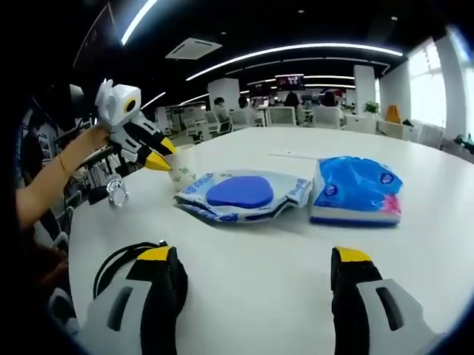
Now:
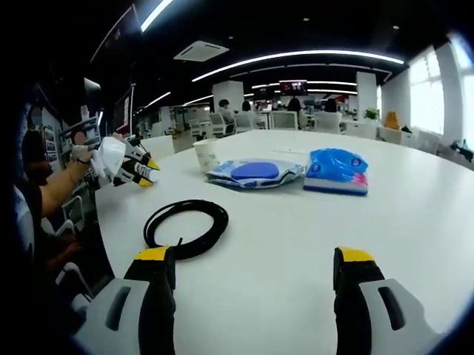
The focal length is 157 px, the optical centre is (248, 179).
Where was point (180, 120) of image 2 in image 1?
[176, 120]
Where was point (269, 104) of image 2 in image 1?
[266, 100]
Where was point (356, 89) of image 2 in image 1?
[354, 82]
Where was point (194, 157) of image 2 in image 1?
hidden
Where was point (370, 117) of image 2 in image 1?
[371, 111]
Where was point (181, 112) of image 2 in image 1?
[177, 111]
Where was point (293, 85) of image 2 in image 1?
[290, 79]
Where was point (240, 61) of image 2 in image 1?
[234, 58]
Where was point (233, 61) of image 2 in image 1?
[227, 57]
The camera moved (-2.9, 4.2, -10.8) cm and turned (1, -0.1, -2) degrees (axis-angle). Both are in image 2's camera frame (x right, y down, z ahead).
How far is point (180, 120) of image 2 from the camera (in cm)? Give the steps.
Match in image 1: (176, 120)
Lens distortion: too large to triangulate
Depth by eye ≈ 501.8 cm
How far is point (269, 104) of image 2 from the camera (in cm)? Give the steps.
Match in image 1: (266, 100)
Lens distortion: too large to triangulate
Depth by eye ≈ 382.3 cm
